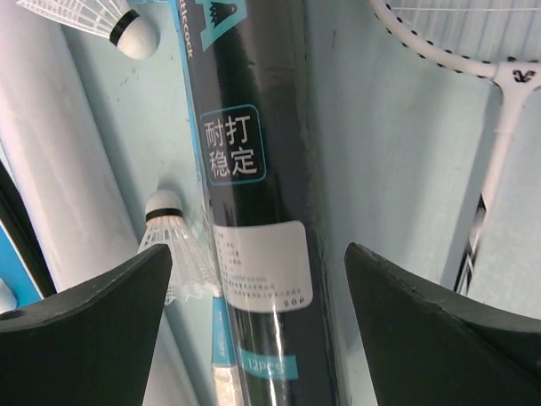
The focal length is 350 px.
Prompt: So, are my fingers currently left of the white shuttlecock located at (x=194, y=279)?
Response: Nope.

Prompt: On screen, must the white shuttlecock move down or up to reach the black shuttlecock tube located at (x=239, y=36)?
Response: Up.

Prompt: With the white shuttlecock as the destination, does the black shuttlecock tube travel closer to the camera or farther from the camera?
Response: Farther.

